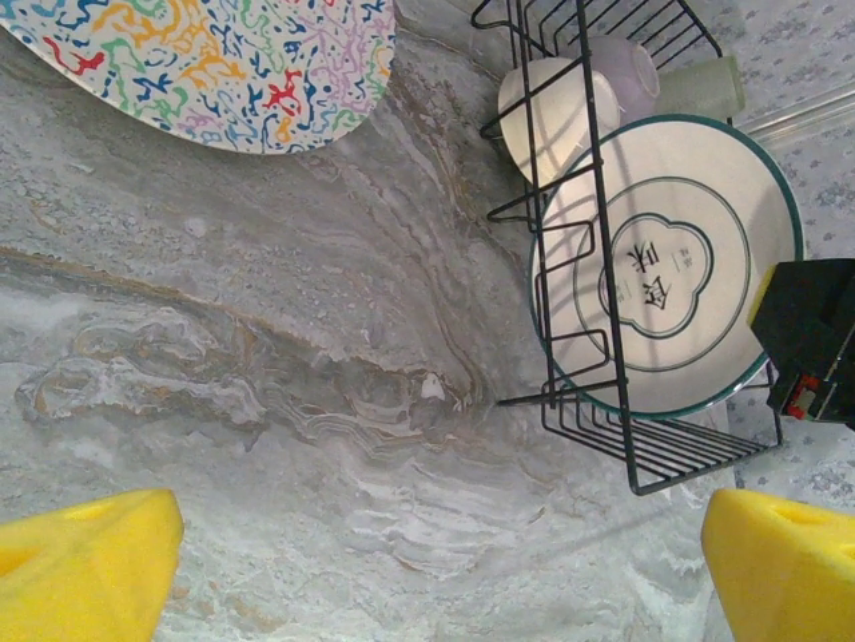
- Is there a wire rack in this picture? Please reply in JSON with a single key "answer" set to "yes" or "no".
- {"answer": "yes"}
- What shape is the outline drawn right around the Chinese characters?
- A four-lobed flower shape
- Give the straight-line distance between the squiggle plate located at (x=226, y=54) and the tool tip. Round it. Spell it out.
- twenty-eight centimetres
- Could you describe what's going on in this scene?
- A gripper with yellow fingers is held above a grey, marble-patterned surface. A black wire rack on the right holds a white plate with a green rim and Chinese characters, along with a few cups or bowls. In the upper left, part of a white item covered in colourful squiggles is visible.
